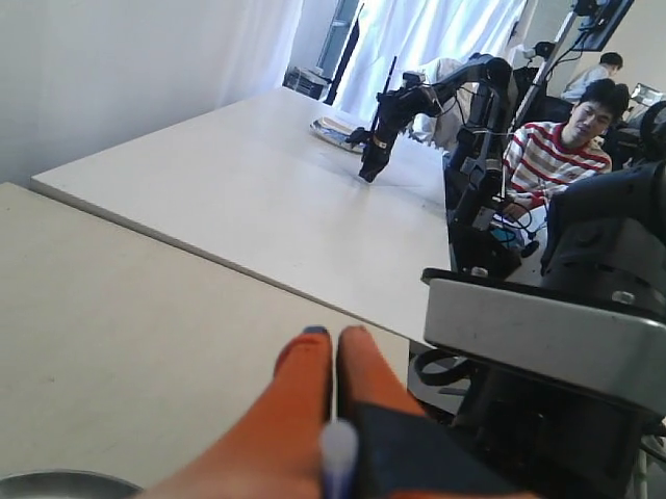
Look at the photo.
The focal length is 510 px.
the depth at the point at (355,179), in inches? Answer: 57.9
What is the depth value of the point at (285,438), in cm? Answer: 7.2
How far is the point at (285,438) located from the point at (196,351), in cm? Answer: 59.7
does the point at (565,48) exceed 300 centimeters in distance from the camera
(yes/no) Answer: no
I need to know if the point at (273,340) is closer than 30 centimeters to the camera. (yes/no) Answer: no
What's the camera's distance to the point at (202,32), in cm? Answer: 138.7
